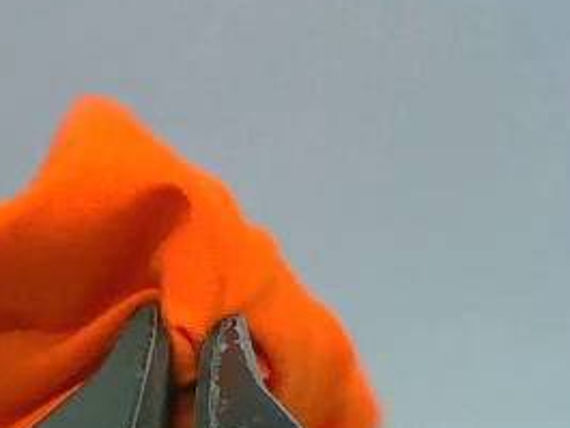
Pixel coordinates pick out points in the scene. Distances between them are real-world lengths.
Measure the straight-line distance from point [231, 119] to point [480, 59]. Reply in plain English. roughly 14.3 cm
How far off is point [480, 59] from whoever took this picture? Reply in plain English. Looks like 47.0 cm.
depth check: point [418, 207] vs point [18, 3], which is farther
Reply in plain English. Point [418, 207] is deeper.
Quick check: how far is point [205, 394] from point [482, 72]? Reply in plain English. That's roughly 40.6 cm.
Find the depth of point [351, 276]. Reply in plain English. About 55.2 cm.
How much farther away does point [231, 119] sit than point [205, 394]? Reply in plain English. Around 37.3 cm deeper.
